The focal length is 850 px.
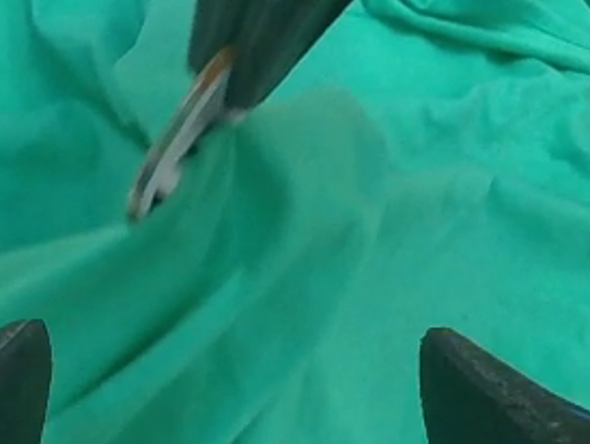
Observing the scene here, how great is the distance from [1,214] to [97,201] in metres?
0.033

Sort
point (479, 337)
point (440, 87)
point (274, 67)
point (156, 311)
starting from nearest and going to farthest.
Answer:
point (274, 67), point (156, 311), point (479, 337), point (440, 87)

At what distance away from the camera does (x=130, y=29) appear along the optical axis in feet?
1.058

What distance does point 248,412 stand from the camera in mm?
281

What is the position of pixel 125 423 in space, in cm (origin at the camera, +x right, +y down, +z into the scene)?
(-5.3, 6.3, 25.9)

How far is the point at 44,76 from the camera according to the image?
11.69 inches

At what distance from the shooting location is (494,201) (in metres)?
0.353

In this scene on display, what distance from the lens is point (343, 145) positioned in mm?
322

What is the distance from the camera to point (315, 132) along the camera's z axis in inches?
12.38

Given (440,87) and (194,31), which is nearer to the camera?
(194,31)

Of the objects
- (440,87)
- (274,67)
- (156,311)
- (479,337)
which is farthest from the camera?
(440,87)

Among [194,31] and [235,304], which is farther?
[235,304]

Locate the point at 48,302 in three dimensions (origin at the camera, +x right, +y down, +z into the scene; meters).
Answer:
(-0.079, 0.026, 0.264)

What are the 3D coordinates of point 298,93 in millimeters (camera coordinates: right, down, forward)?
(1, -48, 319)

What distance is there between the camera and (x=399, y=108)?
13.81 inches

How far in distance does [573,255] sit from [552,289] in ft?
0.057

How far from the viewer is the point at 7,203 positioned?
0.915ft

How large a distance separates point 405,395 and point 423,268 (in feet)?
0.167

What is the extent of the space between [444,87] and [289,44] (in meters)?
0.237

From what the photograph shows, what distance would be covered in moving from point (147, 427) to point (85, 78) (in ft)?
0.400

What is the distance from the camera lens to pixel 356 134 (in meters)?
0.328

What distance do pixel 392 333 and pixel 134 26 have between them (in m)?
0.153

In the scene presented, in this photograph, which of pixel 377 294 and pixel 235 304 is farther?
pixel 377 294
